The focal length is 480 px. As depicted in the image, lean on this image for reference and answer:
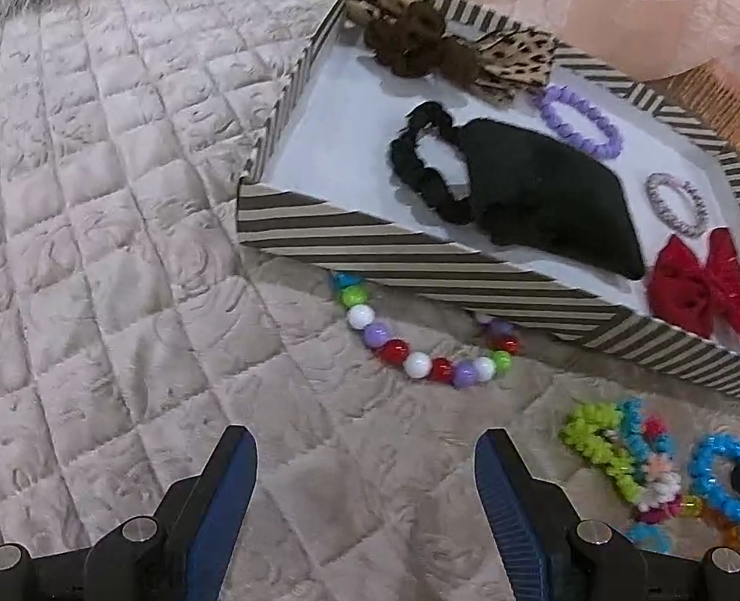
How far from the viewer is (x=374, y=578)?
136 millimetres

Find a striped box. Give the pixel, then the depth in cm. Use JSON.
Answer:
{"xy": [409, 261], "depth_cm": 16.6}

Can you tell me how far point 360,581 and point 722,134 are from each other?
46.9 cm

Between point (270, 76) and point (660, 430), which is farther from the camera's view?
point (270, 76)

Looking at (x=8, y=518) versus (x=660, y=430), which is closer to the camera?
(x=8, y=518)

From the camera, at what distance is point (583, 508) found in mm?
166

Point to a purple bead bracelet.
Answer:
[580,121]

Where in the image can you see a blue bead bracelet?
[701,463]

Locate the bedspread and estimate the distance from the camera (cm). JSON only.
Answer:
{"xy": [20, 284], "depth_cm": 15.4}

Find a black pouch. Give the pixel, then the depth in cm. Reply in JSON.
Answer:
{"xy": [549, 207], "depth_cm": 18.9}

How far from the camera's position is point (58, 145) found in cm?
19.2

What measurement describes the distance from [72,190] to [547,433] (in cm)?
22.9

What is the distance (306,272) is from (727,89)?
0.407 m

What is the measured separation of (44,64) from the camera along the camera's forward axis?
218 mm

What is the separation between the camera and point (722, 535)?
0.561 feet

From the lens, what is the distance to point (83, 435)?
13.4 centimetres

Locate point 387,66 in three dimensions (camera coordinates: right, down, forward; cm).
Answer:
(1.1, -14.1, 26.5)

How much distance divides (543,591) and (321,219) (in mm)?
125

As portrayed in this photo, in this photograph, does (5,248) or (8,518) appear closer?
(8,518)

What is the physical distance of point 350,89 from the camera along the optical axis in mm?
245

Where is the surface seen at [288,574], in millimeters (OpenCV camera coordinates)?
(-25, 84, 130)

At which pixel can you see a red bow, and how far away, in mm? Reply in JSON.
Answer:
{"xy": [713, 292], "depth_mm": 217}

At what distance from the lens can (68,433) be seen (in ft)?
0.435
